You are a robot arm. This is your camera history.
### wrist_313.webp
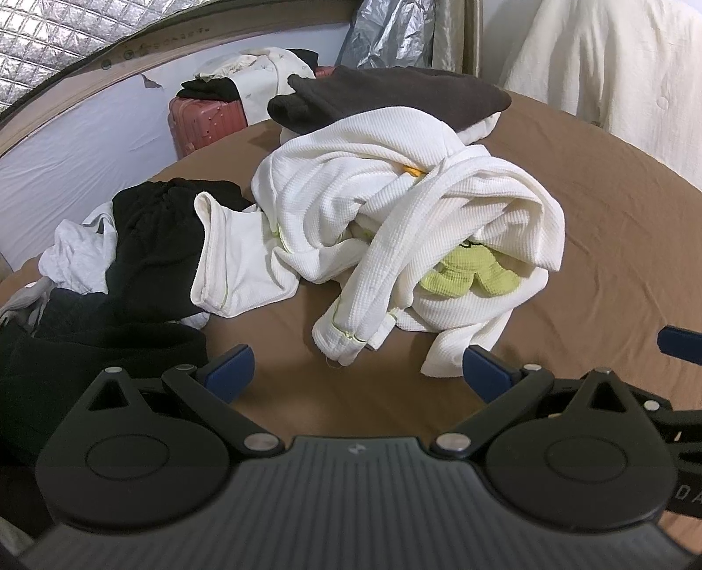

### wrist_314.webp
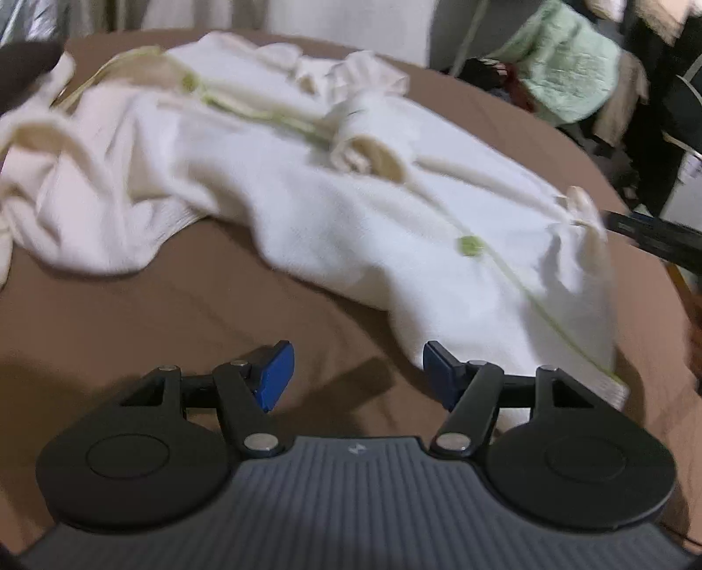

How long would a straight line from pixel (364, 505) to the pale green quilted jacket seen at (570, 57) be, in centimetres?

~142.7cm

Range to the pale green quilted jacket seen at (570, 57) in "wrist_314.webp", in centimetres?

~82.1cm

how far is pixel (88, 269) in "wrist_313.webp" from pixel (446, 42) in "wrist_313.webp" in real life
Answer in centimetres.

~132.5cm

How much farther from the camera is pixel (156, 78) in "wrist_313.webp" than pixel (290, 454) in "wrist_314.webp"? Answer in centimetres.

58.5cm

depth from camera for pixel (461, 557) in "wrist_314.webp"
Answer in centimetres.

~3.6cm

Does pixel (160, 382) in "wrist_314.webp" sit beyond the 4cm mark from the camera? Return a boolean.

true

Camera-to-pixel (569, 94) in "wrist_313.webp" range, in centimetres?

~74.3cm

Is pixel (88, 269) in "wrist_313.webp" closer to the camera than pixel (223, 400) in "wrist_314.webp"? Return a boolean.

false

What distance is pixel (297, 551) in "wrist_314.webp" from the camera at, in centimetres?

~3.9cm

